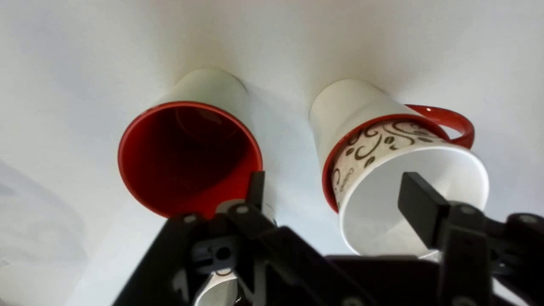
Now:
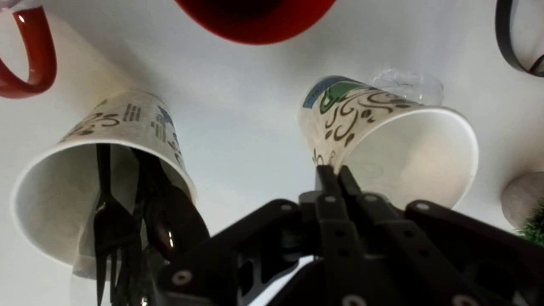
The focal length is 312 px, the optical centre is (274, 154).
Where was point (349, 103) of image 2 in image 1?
moved
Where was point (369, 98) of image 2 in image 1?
moved
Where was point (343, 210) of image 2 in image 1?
on the gripper
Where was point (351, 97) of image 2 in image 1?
moved
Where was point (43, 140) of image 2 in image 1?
hidden
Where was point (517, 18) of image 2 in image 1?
out of view
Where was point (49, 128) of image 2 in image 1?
hidden
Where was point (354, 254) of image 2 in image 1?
on the gripper
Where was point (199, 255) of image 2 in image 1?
on the gripper
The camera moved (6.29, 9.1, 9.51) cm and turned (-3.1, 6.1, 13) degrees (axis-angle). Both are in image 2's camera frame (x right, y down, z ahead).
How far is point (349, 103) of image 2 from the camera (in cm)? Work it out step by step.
Same point in image 1: it moved, so can't triangulate
Estimated depth ≈ 18.6 cm
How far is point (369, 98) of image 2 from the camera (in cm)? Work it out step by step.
Same point in image 1: it moved, so can't triangulate
Estimated depth ≈ 18.2 cm
